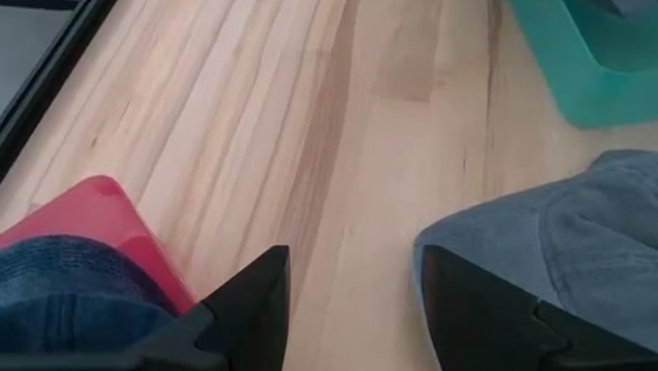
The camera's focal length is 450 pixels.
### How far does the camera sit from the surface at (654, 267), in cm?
Roughly 24.4 cm

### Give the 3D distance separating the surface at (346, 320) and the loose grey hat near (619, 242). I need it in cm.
Roughly 16.5 cm

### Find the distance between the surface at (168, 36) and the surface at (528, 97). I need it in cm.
Roughly 33.7 cm

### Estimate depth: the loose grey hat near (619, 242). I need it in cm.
Roughly 25.3 cm

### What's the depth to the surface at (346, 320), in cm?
Roughly 28.8 cm

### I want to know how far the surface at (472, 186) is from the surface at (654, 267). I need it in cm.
Roughly 12.1 cm

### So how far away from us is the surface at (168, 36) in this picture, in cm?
Roughly 44.1 cm

